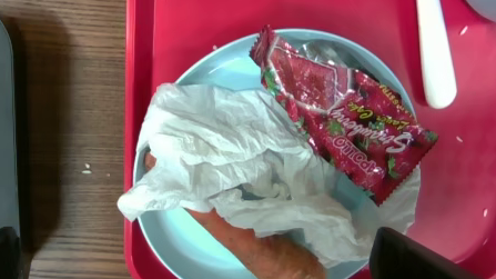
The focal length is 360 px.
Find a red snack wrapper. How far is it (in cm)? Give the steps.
Location: (362, 132)
Edge pixels: (306, 138), (361, 72)
Span in the image = sqrt((361 - 306)^2 + (138 - 72)^2) = 86 px
Actual span ≈ 5.0 cm
Depth = focal length * actual span / span in the image = 360 * 5.0 / 86 = 20.9 cm
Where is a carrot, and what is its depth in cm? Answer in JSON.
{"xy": [285, 267], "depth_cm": 22.2}
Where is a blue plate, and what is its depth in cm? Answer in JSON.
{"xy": [188, 249], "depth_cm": 24.4}
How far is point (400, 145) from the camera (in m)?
0.222
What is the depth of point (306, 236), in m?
0.221
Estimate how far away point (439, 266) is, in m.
0.071
